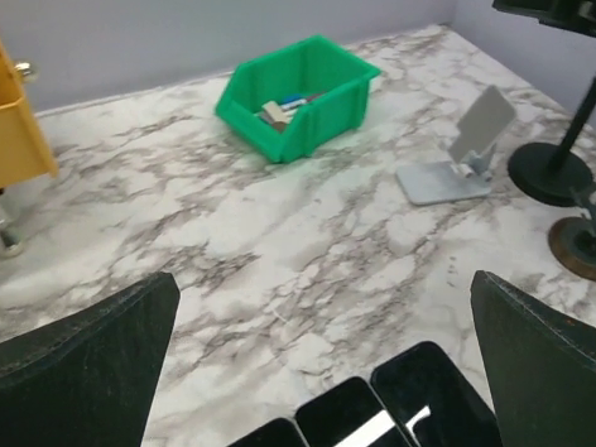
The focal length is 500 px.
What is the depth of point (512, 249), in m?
0.561
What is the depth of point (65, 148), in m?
0.587
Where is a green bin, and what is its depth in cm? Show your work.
Position in the image: (315, 66)
Endpoints: (239, 65), (349, 129)
Size in pixels = √((349 - 239)² + (129 - 65)²) = 127 px
True size ≈ 16.2 cm
Depth = focal length · true size / size in pixels = 500 · 16.2 / 127 = 63.8 cm
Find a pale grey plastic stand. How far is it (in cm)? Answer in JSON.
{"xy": [461, 177], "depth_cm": 63.4}
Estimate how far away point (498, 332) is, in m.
0.124
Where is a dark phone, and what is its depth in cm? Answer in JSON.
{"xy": [422, 388], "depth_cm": 42.6}
